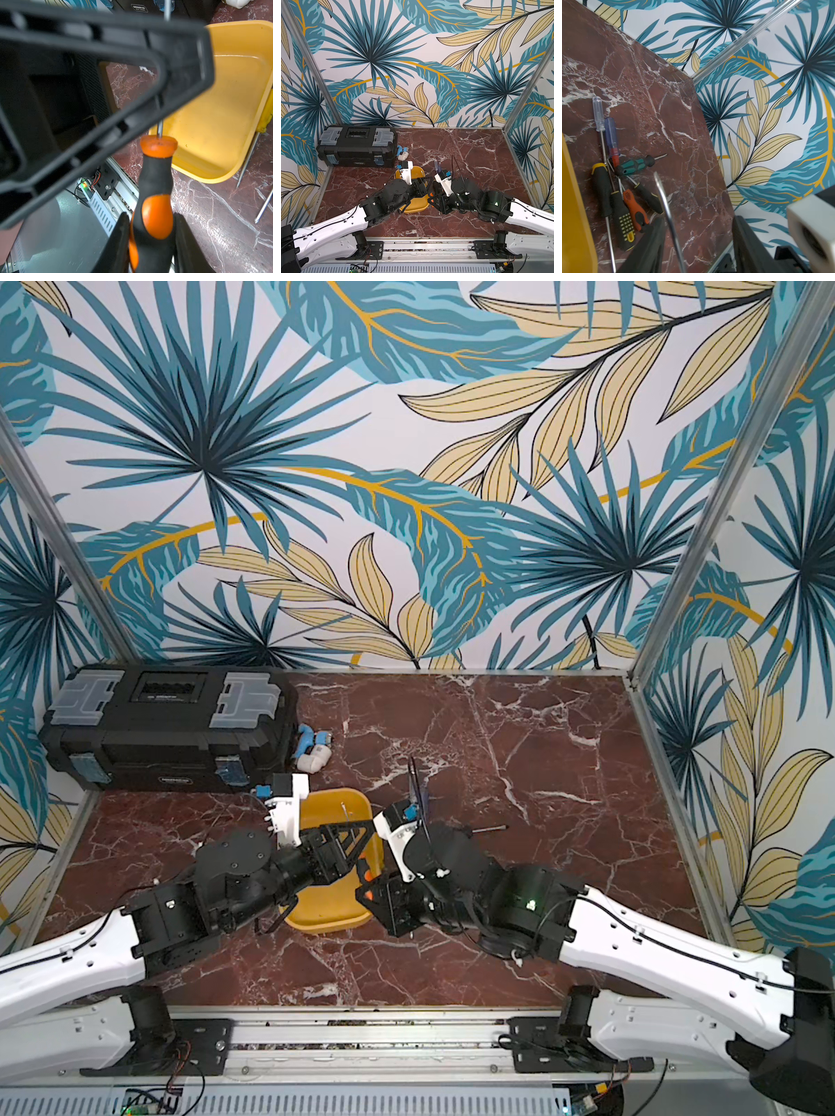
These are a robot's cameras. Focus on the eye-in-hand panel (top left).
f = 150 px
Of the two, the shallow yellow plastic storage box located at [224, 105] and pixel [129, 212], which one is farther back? pixel [129, 212]
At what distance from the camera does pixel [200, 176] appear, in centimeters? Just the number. 22
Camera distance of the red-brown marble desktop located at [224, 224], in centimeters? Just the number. 24
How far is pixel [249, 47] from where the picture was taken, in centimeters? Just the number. 25
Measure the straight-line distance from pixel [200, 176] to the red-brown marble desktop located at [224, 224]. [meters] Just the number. 0.10
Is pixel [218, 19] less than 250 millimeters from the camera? nope
